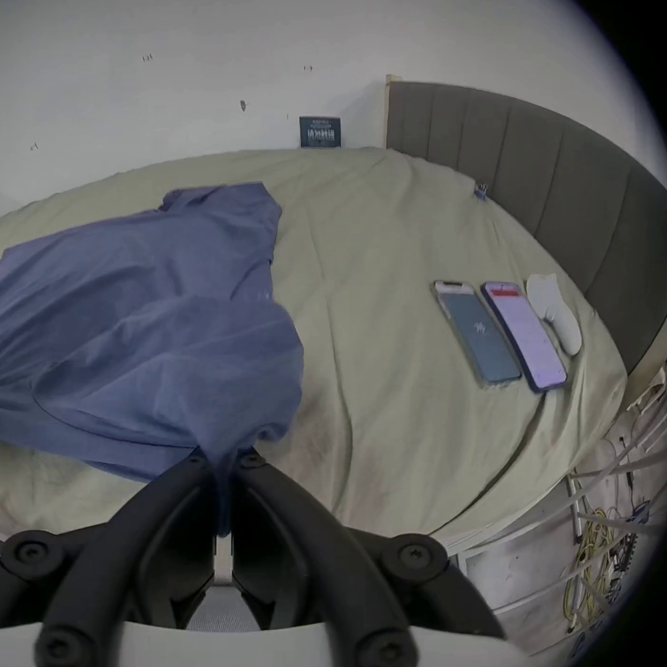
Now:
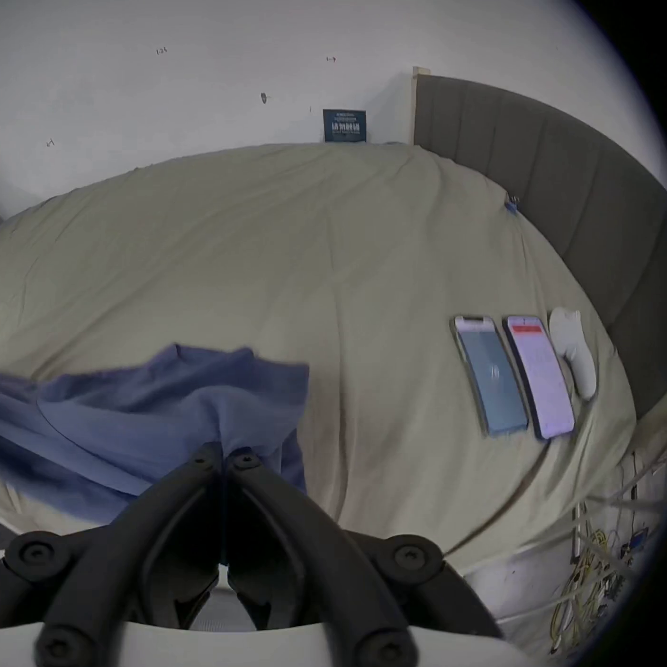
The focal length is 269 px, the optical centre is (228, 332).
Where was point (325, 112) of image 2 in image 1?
[301, 119]
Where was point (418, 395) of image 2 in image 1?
[409, 349]
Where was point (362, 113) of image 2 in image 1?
[337, 120]
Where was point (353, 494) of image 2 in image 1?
[360, 445]
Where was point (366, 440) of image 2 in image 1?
[365, 391]
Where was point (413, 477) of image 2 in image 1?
[419, 426]
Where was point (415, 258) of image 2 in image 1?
[391, 236]
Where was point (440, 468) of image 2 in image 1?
[444, 416]
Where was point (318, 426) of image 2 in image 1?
[314, 380]
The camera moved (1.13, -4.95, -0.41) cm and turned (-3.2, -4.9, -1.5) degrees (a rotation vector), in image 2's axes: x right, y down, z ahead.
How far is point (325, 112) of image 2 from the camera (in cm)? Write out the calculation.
In image 1: (301, 119)
Lens distortion: too large to triangulate
Estimated depth ~ 76.9 cm
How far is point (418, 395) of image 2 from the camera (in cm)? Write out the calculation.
In image 1: (409, 349)
Lens distortion: too large to triangulate
Estimated depth ~ 20.4 cm
